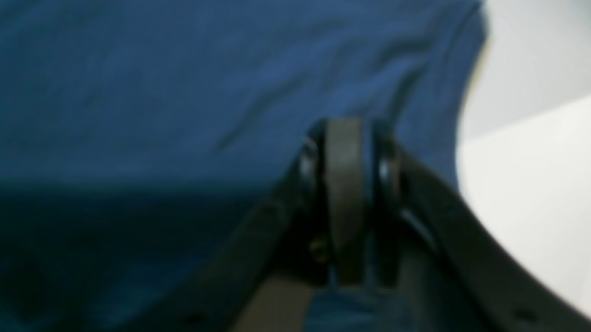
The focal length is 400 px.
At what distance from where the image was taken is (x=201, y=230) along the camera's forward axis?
0.714 ft

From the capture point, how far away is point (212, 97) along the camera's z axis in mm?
232

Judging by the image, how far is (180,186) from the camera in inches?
8.70

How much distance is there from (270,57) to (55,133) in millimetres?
115

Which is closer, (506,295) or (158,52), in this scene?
(506,295)

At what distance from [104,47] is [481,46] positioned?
0.22 m

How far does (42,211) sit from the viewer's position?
21.4 centimetres

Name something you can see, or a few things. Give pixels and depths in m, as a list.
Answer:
- cloth [114,62]: 0.231 m

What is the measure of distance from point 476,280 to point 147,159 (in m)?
0.19

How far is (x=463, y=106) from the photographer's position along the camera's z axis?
24.1 centimetres

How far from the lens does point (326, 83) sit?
237mm

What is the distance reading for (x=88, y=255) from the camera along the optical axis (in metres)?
0.21

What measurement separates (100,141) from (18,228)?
54mm

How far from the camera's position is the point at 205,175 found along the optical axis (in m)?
0.22

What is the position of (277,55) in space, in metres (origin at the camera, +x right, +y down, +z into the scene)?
(-0.009, -0.063, 0.239)

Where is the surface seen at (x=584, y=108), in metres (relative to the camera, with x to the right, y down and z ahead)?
(0.200, -0.041, 0.249)

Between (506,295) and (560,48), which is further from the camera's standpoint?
(560,48)
